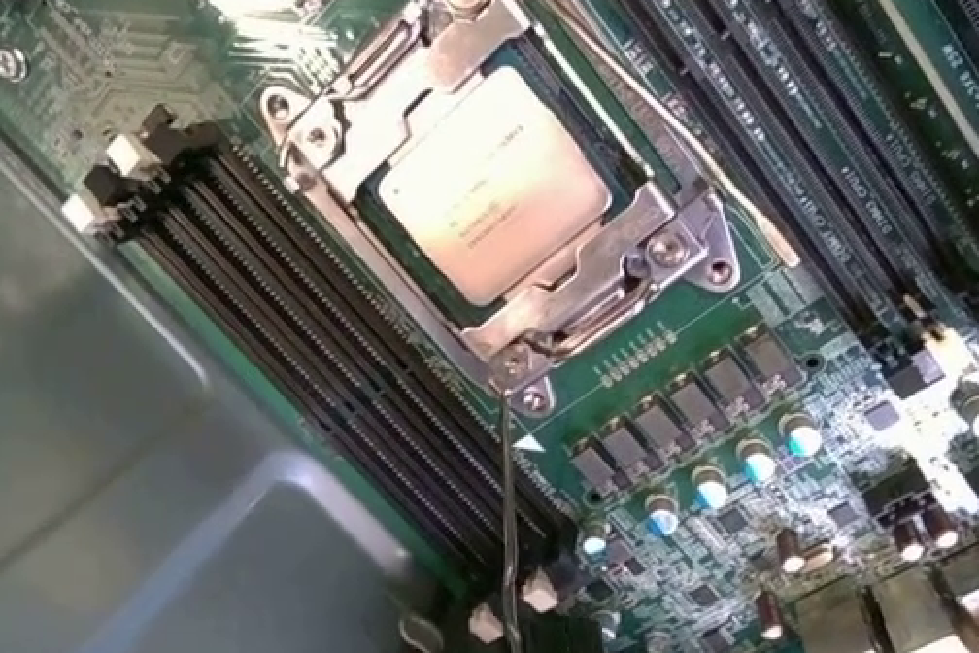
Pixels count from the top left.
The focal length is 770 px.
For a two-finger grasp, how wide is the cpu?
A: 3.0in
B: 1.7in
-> B
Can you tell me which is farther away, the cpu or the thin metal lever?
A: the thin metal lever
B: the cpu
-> A
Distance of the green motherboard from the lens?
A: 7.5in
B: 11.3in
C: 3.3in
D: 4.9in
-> A
